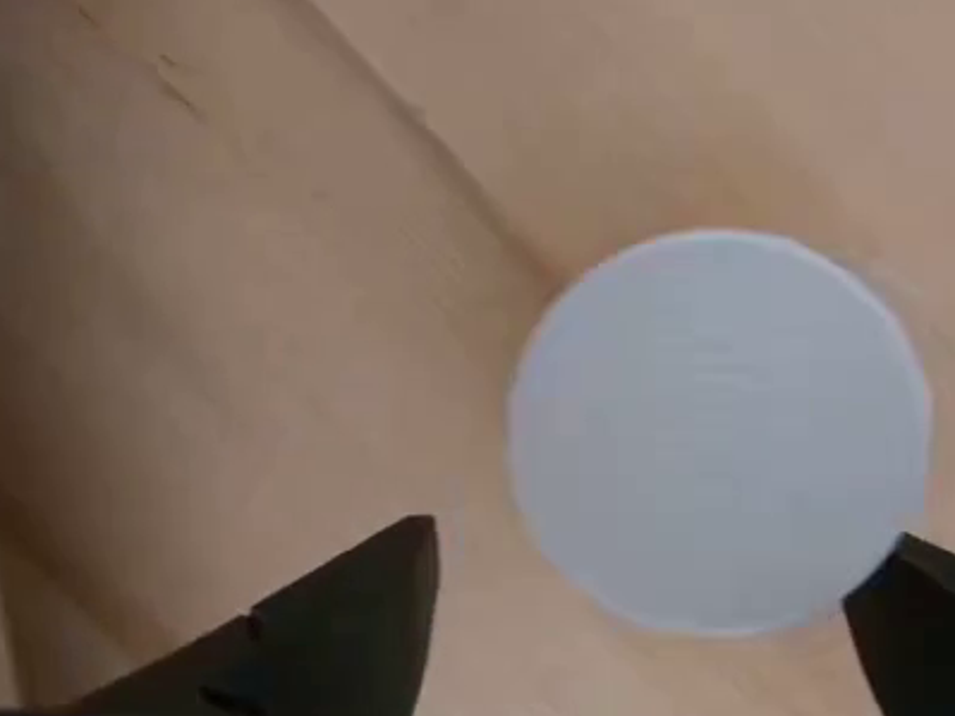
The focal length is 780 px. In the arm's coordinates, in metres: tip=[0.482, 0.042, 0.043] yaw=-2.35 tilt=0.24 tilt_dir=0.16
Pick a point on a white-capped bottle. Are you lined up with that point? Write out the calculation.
White-capped bottle: pixel (721, 432)
Where the gripper would land: (649, 543)
Error right in the image ≈ 0.009 m
Error up in the image ≈ 0.023 m
Image right, in the arm's axes = (cos(yaw), sin(yaw)) = (cos(-2.35), sin(-2.35)) = (-0.703, -0.711)
Image up, in the arm's axes = (-sin(yaw), cos(yaw)) = (0.711, -0.703)
Move = error right × image right + error up × image up = 0.009 × (-0.703, -0.711) + 0.023 × (0.711, -0.703) = (0.010, -0.023) m
Goal = tip + move = (0.482, 0.042) + (0.010, -0.023) = (0.492, 0.019) m
Length of the move = √(0.010² + (-0.023)²) = 0.025 m
Lined up (within 0.02 m)? 0.025 ≥ 0.02, so no
